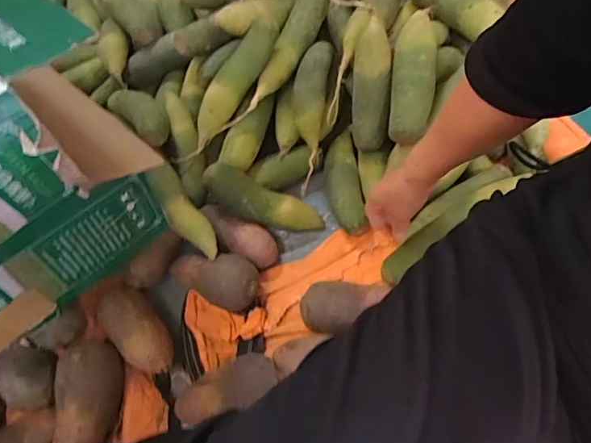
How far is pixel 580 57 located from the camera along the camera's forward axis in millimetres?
283

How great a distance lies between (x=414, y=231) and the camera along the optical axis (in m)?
0.665

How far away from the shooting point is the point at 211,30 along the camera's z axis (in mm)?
735

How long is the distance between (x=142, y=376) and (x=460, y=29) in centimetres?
73.4

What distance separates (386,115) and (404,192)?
0.688ft

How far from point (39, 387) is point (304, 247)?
0.416 meters

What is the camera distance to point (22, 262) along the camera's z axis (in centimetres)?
50.1

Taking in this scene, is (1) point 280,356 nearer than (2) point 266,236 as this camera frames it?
Yes

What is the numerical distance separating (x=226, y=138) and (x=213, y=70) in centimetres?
13.1

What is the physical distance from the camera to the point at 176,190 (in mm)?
662

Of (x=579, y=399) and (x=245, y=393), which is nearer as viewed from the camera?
(x=579, y=399)

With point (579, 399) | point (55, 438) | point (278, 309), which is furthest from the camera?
point (278, 309)

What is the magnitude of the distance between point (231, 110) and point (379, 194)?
0.978 ft

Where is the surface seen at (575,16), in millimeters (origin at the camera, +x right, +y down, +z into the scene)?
(168, -123, 275)

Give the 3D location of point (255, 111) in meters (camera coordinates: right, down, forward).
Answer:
(-0.062, -0.174, 0.723)

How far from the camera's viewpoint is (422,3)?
2.465 ft

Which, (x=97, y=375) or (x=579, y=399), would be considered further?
(x=97, y=375)

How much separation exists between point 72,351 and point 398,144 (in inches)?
20.89

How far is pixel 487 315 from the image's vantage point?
0.297m

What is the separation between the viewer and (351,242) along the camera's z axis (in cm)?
72.6

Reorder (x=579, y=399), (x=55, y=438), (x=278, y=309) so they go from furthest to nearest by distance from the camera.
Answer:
(x=278, y=309), (x=55, y=438), (x=579, y=399)

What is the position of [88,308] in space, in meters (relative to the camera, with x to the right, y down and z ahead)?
(-0.306, 0.128, 0.673)

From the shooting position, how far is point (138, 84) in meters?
0.853
